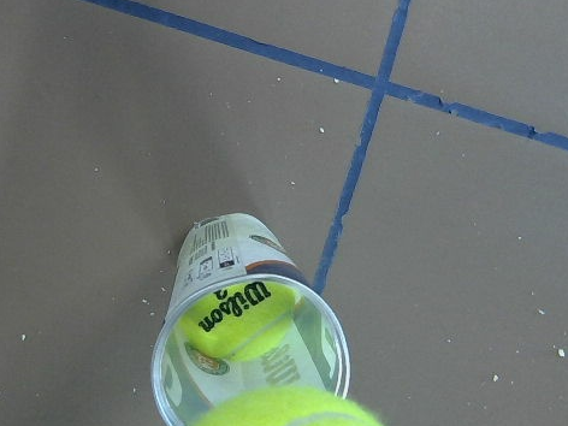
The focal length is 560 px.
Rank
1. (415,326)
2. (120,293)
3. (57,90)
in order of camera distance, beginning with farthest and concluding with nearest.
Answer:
(415,326)
(120,293)
(57,90)

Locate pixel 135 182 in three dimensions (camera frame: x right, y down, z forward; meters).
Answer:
(-0.109, -0.022, 0.404)

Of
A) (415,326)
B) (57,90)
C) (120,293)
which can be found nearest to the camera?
(57,90)

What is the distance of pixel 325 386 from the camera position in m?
0.25

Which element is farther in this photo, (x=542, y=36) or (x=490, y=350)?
(x=490, y=350)

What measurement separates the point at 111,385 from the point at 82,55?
0.807 ft

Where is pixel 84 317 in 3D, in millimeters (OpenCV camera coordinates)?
(-149, 78, 413)

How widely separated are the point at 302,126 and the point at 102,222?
0.16 metres

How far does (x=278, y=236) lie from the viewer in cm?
42.4

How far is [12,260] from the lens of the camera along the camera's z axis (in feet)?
1.31

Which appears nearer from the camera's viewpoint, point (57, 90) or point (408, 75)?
point (57, 90)

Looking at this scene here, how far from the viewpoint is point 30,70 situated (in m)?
0.38

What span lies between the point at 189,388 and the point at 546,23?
371 mm

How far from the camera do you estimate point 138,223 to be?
40.9cm

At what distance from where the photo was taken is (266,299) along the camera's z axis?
0.29 meters

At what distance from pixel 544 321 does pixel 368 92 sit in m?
0.23

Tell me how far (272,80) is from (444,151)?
0.465ft

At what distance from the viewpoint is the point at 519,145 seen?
440mm

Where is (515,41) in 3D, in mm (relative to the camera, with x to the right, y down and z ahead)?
(174, -129, 429)

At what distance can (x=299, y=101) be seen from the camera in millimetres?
413

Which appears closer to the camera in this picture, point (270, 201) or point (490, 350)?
point (270, 201)

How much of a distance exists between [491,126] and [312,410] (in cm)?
34.3

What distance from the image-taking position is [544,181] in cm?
44.7
